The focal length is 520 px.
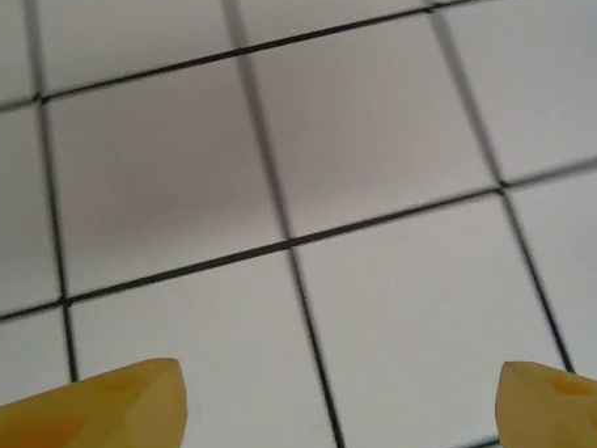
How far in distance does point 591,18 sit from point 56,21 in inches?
10.72

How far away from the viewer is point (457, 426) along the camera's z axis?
20.9 centimetres

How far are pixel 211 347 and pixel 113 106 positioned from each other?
0.124 m

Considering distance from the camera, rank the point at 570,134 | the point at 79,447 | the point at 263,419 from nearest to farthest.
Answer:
1. the point at 79,447
2. the point at 263,419
3. the point at 570,134

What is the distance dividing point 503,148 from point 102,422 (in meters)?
0.213

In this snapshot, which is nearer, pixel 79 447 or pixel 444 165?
pixel 79 447

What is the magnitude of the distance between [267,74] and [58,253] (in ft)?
0.414

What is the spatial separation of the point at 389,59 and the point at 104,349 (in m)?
0.185

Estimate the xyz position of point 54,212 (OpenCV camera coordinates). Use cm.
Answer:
(-11.0, -0.5, 24.1)

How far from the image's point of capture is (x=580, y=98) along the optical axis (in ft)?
0.782

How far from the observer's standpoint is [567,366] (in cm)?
21.1

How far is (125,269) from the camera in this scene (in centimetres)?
23.3

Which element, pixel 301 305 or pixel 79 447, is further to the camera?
pixel 301 305

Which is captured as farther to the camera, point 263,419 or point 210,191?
point 210,191

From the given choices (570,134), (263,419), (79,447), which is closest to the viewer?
(79,447)

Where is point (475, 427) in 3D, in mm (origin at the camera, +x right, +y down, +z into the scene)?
(72, 82, 208)

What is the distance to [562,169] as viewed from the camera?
0.757 ft

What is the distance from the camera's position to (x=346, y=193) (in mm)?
235

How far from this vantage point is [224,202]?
237mm

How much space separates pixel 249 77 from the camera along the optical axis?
0.251 m

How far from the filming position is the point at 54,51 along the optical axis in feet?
0.856

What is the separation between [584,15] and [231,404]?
9.91 inches

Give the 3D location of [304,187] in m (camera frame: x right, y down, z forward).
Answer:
(0.003, -0.017, 0.236)
